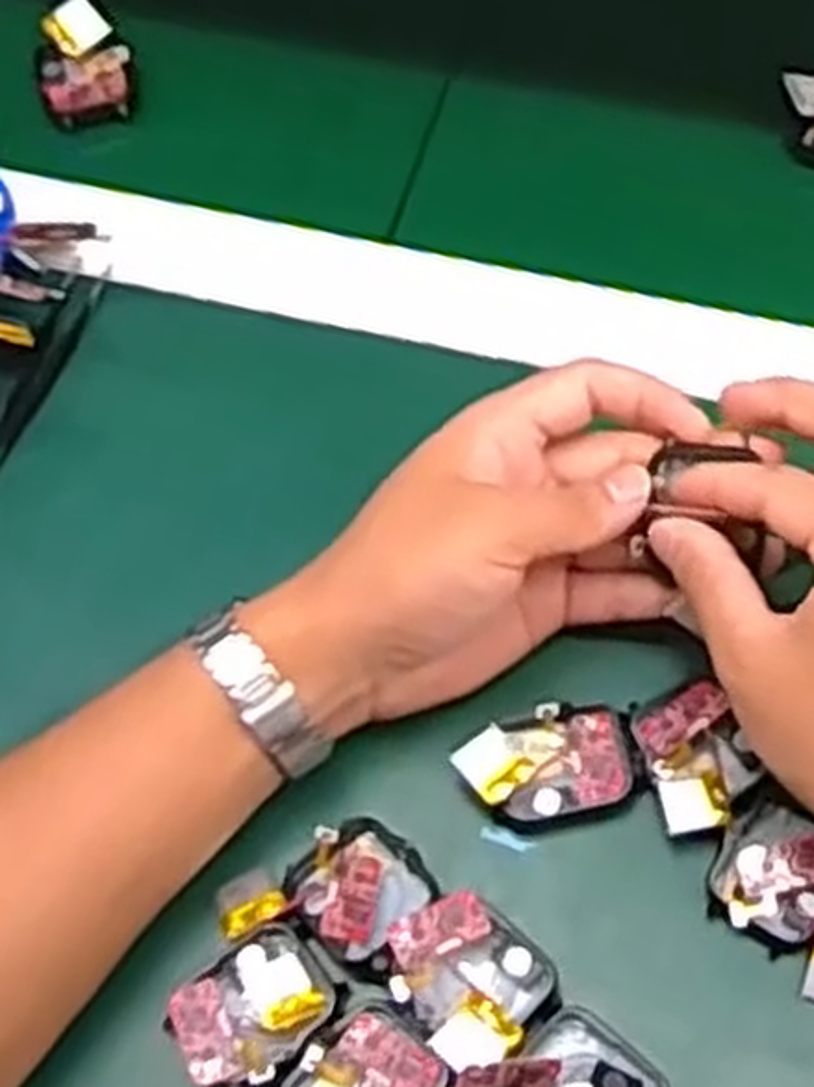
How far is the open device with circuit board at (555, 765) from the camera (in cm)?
46.8
